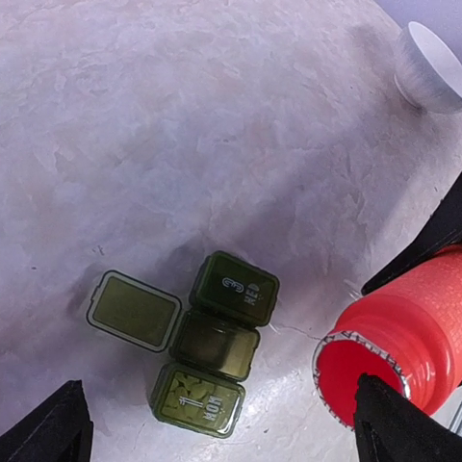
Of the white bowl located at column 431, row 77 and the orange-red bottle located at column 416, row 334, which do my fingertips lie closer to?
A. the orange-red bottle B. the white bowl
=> A
